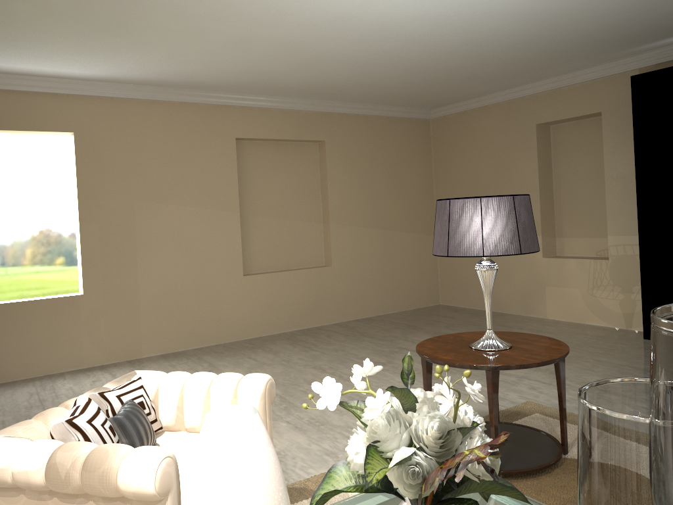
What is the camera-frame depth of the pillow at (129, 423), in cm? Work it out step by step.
Edge pixels: (128, 400), (151, 445)
Real span parallel to the image plane ≈ 17.4 cm
Apparent span = √((151 − 128)² + (445 − 400)²) = 51 px
Focal length ≈ 580 px
Depth = focal length × real span ÷ apparent span = 580 × 17.4 ÷ 51 = 197.9 cm
